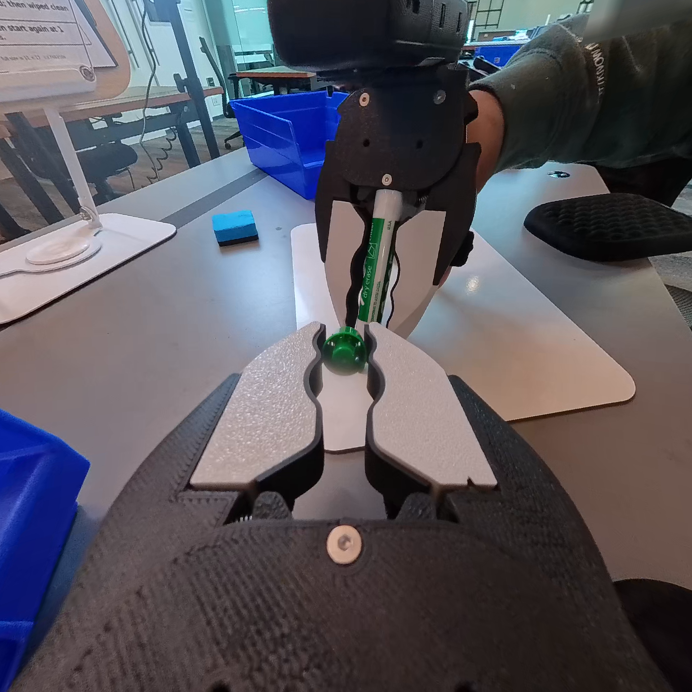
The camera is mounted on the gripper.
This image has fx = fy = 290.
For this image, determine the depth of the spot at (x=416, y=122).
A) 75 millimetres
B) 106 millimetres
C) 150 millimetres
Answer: C
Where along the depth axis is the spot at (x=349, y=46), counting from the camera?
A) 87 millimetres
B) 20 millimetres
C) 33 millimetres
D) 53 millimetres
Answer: A
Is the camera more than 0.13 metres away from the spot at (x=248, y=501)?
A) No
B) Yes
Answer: A
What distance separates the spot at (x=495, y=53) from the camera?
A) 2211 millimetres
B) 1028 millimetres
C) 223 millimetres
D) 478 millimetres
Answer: A
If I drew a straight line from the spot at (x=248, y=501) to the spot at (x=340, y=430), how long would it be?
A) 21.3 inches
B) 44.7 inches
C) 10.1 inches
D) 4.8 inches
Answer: D
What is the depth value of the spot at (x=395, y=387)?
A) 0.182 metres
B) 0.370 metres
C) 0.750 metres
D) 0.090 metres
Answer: D
